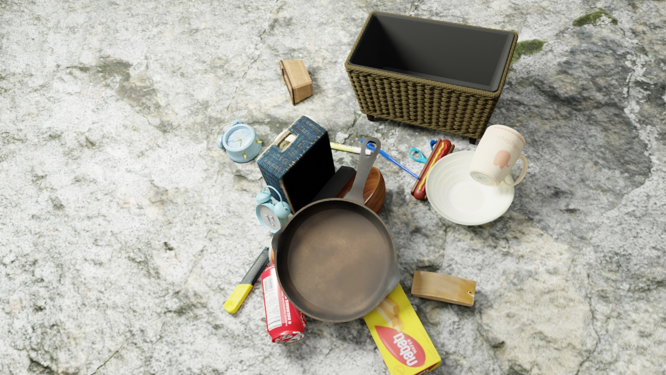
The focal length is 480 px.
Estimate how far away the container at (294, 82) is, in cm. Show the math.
Edge pixels: (280, 60), (296, 104)
Physical size parallel to the image plane ≈ 12.0 cm
Size in the image = √((296 - 280)² + (104 - 60)²) = 47 px
Distance from the camera = focal length × physical size / size in the image = 480 × 12.0 / 47 = 122.6 cm
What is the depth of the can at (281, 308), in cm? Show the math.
Edge pixels: (274, 264), (284, 343)
Physical size parallel to the image plane ≈ 15.5 cm
Size in the image = √((284 - 274)² + (343 - 264)²) = 80 px
Distance from the camera = focal length × physical size / size in the image = 480 × 15.5 / 80 = 93.0 cm
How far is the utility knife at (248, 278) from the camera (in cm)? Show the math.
Edge pixels: (268, 249), (225, 310)
Physical size parallel to the image plane ≈ 15.5 cm
Size in the image = √((268 - 225)² + (310 - 249)²) = 75 px
Distance from the camera = focal length × physical size / size in the image = 480 × 15.5 / 75 = 99.2 cm
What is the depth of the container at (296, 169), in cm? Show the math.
Edge pixels: (266, 184), (325, 130)
Physical size parallel to the image plane ≈ 17.2 cm
Size in the image = √((325 - 266)² + (184 - 130)²) = 80 px
Distance from the camera = focal length × physical size / size in the image = 480 × 17.2 / 80 = 103.2 cm
